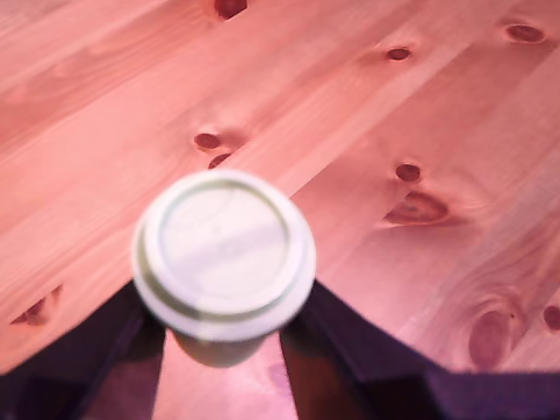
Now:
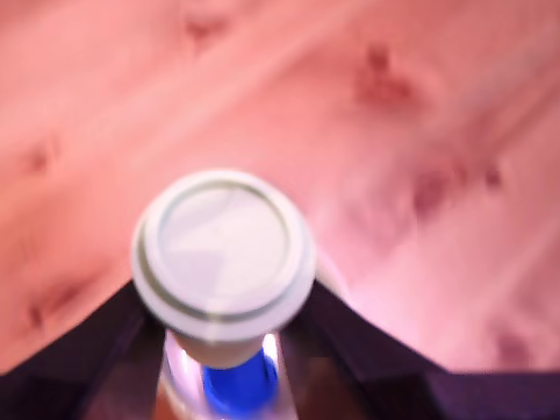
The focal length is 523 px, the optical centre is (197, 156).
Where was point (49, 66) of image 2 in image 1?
[44, 189]
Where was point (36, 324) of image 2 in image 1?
out of view
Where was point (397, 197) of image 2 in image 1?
[450, 338]
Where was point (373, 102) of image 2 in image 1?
[408, 222]
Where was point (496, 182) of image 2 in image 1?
[554, 319]
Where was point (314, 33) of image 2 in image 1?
[334, 143]
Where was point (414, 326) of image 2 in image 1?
out of view
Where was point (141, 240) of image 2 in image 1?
moved
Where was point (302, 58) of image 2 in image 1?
[324, 172]
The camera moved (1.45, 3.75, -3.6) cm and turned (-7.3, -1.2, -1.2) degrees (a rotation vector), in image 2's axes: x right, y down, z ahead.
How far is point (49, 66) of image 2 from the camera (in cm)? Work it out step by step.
Same point in image 1: (44, 189)
Lens distortion: small
Corrected for the turn = (44, 189) rotated by (7.3, 1.2, 1.2) degrees = (56, 119)
Shift in y = 119 - 66 = 53 px
Pixels from centre = 119 - 156 = -37 px
Depth = (focal length * move down - pixels from centre * move ahead) / shift = (523 * 3.75 - (-37) * (-3.6)) / 53 = (1961.25 - 133.2) / 53 = 1828.05 / 53 = 34.5 cm
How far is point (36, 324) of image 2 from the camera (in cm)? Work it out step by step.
Same point in image 1: out of view, so can't triangulate
Depth by eye ~ 28.0 cm
